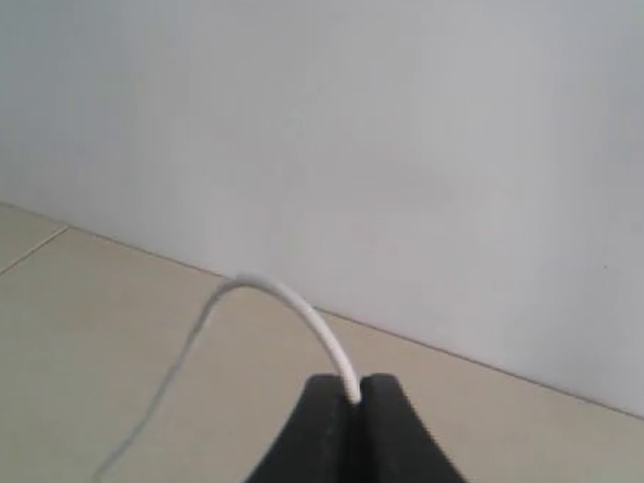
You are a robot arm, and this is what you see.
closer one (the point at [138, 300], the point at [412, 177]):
point at [412, 177]
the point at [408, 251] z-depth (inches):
28.6
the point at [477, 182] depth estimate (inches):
24.7
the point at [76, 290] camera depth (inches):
38.3
